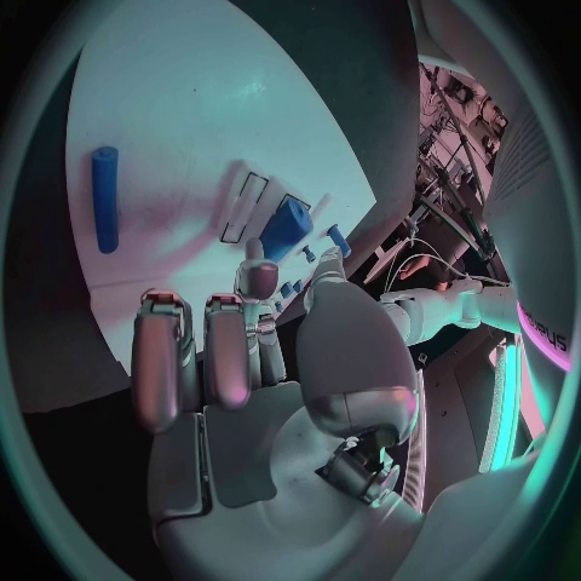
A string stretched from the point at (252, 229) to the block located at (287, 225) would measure 3.3cm.
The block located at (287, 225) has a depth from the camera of 12.9cm.
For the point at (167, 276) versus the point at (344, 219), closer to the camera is the point at (167, 276).
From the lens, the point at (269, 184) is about 11.4cm away.
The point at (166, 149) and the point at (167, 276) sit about 9.7cm from each other.
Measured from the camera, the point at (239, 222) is 12.7cm away.
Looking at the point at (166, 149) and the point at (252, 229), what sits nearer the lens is the point at (166, 149).
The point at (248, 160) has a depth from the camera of 10.1cm.
